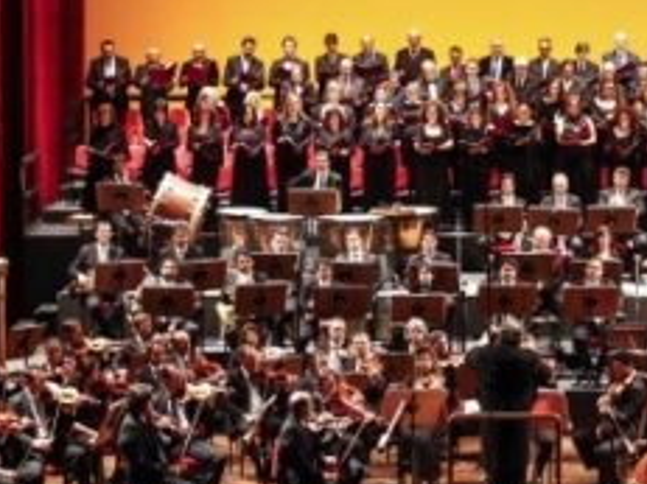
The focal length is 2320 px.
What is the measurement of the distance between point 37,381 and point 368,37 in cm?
787

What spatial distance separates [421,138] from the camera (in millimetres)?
20506

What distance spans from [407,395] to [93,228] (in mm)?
6420

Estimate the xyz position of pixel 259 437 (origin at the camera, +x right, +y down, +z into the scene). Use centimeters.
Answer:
(-43, 133, 1586)

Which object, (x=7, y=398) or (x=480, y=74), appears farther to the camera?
(x=480, y=74)

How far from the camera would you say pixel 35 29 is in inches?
910

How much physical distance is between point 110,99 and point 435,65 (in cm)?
304

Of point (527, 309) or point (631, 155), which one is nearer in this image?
point (527, 309)

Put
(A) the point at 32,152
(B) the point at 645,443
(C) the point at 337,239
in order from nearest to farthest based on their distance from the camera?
(B) the point at 645,443 → (C) the point at 337,239 → (A) the point at 32,152

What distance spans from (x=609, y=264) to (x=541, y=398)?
2.17 meters

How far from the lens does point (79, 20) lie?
957 inches

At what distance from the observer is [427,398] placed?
15.9m

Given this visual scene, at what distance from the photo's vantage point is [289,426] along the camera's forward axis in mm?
15309

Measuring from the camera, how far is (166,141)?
2106 cm

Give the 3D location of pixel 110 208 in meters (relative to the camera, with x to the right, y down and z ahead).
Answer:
(-1.81, -0.29, 19.96)

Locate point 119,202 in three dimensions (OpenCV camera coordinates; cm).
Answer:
(-173, -34, 1987)

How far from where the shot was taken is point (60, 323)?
63.9 ft

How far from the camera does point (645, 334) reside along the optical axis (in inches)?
678

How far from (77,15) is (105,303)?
6.41m

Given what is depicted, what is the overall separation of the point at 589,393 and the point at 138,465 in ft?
12.6

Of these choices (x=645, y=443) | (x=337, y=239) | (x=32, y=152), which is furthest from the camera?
(x=32, y=152)

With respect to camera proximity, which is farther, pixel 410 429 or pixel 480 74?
pixel 480 74

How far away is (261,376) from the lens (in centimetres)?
1621
